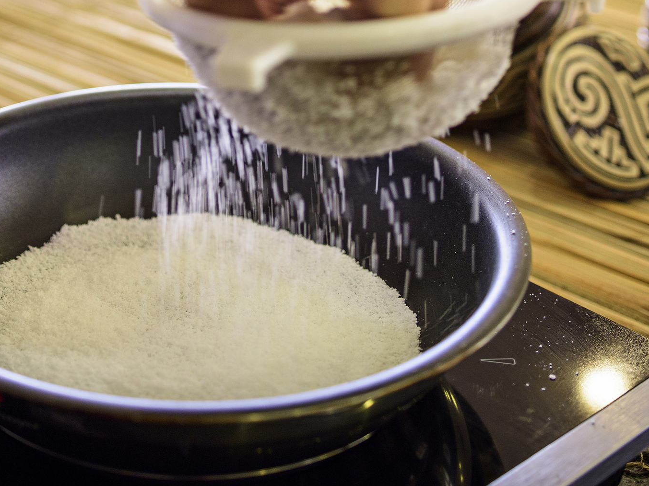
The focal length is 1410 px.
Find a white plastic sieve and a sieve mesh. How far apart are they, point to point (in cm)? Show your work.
White plastic sieve: at (376, 54), depth ≈ 43.7 cm
Sieve mesh: at (374, 85), depth ≈ 46.2 cm
Difference in the image plane ≈ 0.8 cm
Depth difference = 46.2 − 43.7 = 2.5 cm
Total distance = √(difference in the image plane² + depth difference²) = √(0.8² + 2.5²) = 2.6 cm
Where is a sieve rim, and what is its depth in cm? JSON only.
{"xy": [375, 28], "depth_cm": 43.1}
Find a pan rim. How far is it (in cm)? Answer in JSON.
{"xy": [143, 407], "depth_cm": 43.8}
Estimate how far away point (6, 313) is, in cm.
59.7
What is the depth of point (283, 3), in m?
0.517
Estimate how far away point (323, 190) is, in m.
0.658
